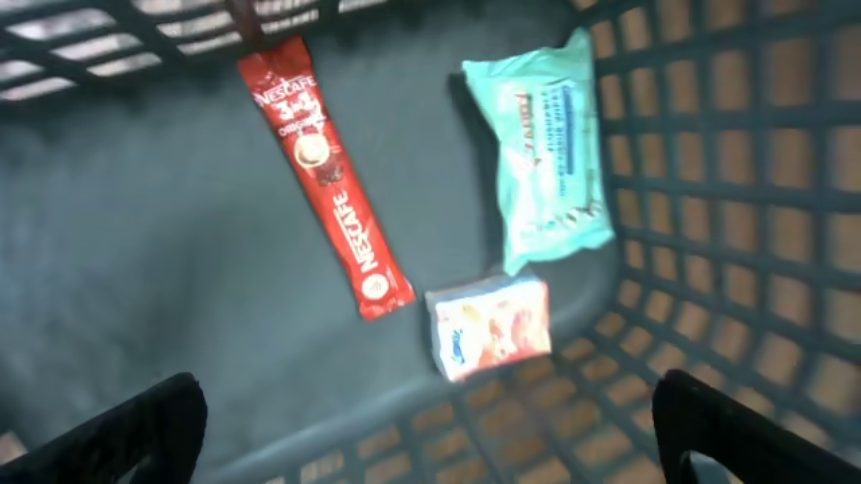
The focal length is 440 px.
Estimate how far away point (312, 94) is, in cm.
23.6
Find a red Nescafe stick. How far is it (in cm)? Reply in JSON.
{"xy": [326, 178], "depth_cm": 24.5}
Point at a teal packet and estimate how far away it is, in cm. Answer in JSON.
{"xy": [548, 149], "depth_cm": 26.4}
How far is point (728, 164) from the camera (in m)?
0.21
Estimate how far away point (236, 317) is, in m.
0.25
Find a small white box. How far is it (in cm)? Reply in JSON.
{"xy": [491, 327], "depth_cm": 27.5}
